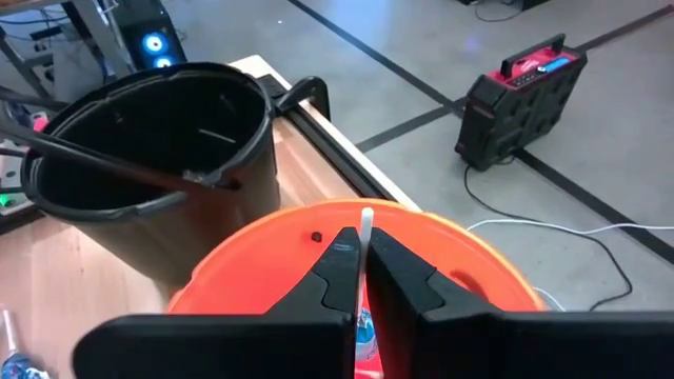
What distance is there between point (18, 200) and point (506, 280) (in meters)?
0.48

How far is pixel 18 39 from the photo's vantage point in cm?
246.9

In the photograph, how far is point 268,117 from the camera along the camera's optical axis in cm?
24.7

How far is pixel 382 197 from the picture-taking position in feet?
1.16

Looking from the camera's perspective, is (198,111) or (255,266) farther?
(198,111)

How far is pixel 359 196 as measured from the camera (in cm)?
36.7

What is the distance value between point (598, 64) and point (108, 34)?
2483mm

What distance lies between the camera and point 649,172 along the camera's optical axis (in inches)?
56.72

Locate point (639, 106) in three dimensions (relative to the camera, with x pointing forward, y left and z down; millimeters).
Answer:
(1726, -1549, -407)

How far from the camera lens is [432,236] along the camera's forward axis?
0.614 ft

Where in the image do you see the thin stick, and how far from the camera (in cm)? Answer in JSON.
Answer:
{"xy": [364, 237], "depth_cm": 9.7}

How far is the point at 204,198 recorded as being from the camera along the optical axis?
0.22 metres

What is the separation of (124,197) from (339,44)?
7.533ft

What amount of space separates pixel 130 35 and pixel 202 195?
6.138 ft

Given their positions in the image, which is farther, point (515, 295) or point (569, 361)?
point (515, 295)

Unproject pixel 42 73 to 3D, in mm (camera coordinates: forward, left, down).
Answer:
(2251, 1942, -754)

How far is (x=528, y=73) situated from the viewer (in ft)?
4.20

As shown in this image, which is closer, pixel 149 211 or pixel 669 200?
pixel 149 211
